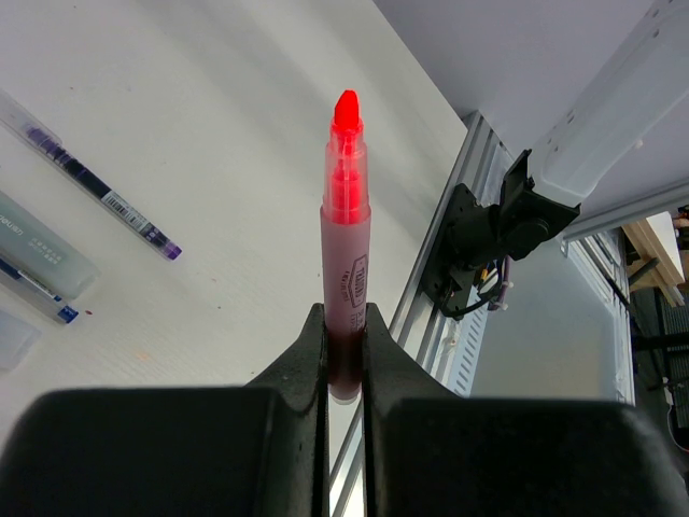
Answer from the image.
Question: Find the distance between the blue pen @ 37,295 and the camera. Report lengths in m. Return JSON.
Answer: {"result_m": 0.230}

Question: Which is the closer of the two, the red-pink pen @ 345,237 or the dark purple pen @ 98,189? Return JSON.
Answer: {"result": "red-pink pen"}

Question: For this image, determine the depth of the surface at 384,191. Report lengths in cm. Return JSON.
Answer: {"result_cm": 47.5}

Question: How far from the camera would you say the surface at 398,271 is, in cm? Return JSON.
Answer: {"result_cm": 45.0}

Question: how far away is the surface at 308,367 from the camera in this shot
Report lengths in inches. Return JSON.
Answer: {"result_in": 3.6}

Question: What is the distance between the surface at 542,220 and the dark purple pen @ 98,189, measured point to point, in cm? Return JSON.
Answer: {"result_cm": 38.0}

